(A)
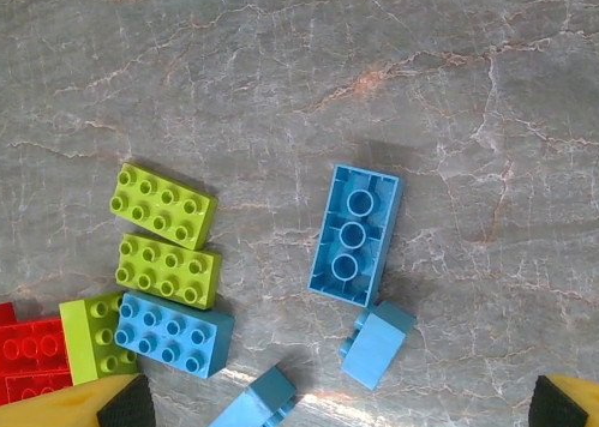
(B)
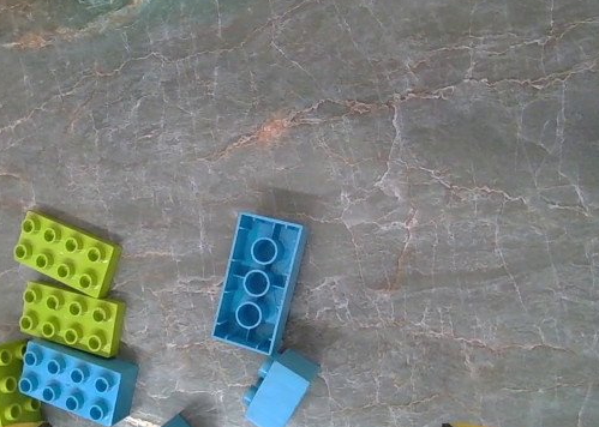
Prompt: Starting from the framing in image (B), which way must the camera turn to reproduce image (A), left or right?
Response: Left.

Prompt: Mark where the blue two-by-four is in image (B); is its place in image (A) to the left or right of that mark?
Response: Right.

